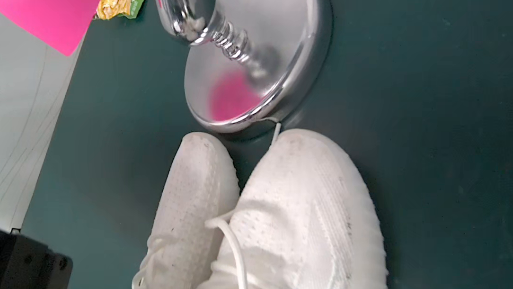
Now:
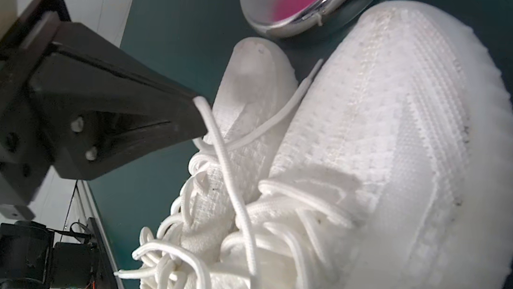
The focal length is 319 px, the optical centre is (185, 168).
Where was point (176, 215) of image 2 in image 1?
[137, 288]
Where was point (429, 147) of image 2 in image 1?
[328, 237]
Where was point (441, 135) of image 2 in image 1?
[334, 229]
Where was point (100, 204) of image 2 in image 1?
hidden
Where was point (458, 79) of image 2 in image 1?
[342, 191]
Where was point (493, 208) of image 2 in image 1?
[368, 279]
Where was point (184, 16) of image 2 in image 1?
[132, 92]
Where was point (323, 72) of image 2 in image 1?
[255, 174]
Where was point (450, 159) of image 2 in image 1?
[341, 246]
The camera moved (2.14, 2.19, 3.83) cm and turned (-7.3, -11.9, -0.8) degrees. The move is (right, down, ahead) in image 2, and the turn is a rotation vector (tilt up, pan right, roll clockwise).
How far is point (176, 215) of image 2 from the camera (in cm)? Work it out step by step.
Match in image 1: (137, 288)
Lens distortion: small, but non-square pixels can throw off triangulation
Estimated depth ~ 20.8 cm
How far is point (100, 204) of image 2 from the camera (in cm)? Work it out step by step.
Match in image 1: hidden, so can't triangulate
Estimated depth ~ 53.5 cm
